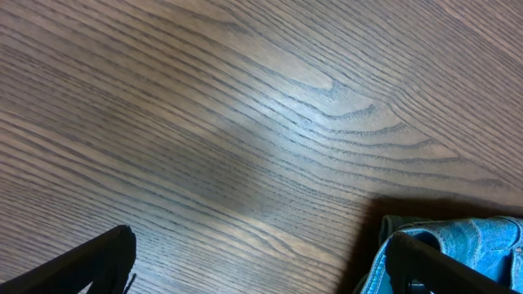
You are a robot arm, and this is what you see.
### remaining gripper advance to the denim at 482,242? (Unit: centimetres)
7.6

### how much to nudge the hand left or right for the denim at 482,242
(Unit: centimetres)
right 16.7

